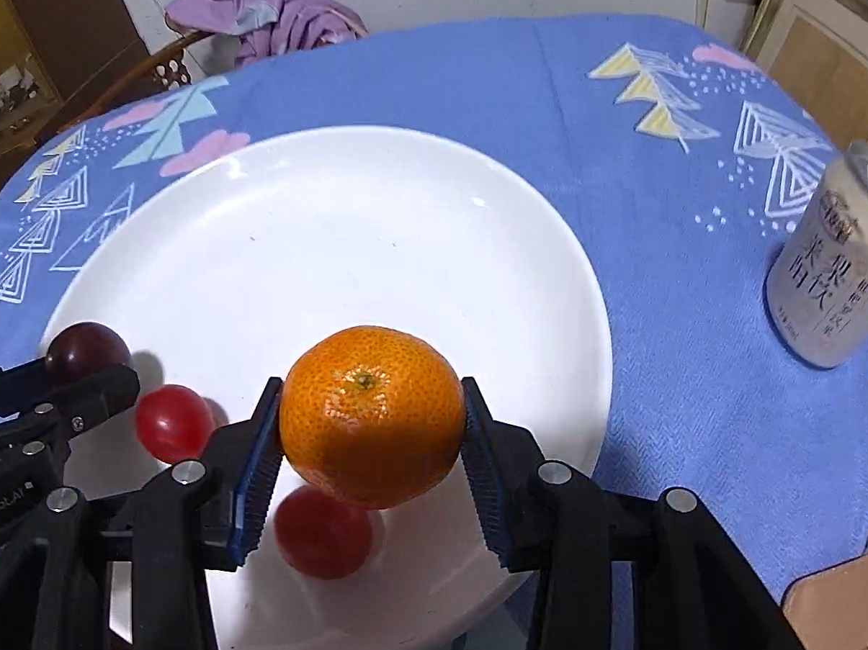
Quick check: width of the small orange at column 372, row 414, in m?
0.044 m
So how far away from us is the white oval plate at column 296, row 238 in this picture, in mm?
230 mm
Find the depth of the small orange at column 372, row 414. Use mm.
93 mm
